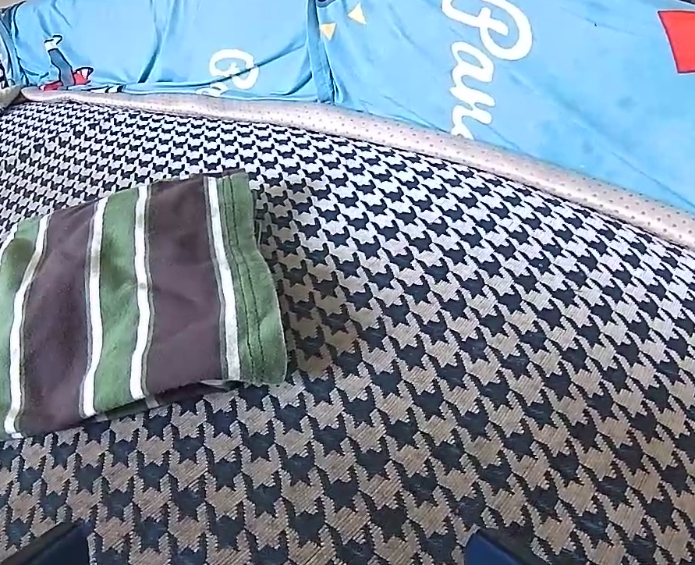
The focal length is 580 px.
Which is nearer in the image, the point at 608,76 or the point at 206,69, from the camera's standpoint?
the point at 608,76

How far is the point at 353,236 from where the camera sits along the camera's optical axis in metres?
0.401

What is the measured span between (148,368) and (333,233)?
0.578 ft

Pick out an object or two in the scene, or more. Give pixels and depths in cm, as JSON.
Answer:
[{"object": "folded garment", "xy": [129, 313], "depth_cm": 31.1}, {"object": "blue printed padded rail", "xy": [505, 49], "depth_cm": 46.1}, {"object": "houndstooth bed cover", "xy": [465, 353], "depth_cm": 30.7}]

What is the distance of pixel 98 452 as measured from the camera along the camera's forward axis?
262 millimetres

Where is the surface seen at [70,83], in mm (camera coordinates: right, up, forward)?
(-429, 342, 829)

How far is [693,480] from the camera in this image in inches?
8.98

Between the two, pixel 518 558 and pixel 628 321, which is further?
pixel 628 321

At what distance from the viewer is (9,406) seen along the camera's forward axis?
10.72 inches

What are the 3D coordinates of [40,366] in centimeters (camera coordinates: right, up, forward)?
(-16.9, -4.2, 28.8)

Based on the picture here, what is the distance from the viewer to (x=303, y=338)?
1.069 feet

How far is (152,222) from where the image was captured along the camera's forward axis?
0.362m

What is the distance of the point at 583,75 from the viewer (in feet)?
1.414

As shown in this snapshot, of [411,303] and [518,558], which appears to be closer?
[518,558]

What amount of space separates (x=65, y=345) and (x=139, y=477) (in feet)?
0.317

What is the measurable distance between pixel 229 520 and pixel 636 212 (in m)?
0.363

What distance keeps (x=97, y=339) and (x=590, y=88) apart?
0.411 m

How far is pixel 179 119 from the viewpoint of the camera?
64.1cm
